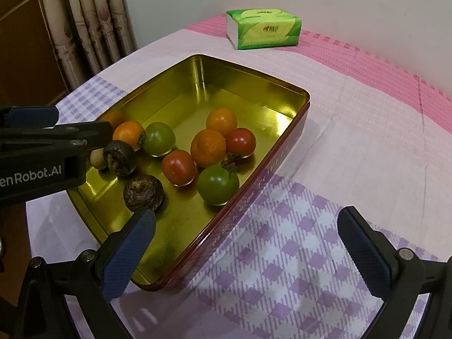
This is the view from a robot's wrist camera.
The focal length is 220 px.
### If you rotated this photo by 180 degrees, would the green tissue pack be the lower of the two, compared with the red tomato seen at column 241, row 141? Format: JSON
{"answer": "yes"}

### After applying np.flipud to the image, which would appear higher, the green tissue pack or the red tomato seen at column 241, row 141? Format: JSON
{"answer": "the red tomato"}

